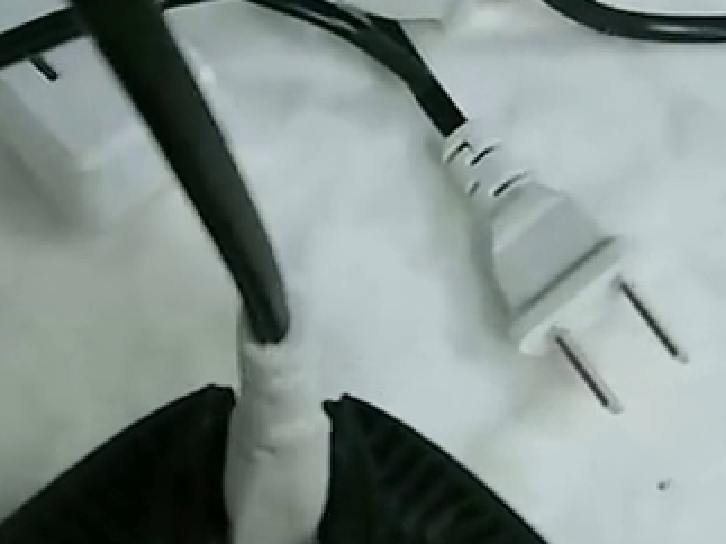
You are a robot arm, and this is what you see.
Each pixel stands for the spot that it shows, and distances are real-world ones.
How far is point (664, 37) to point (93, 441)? 0.124 m
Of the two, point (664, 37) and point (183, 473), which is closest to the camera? Point (183, 473)
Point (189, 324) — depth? 0.175 m
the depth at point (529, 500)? 0.160 m
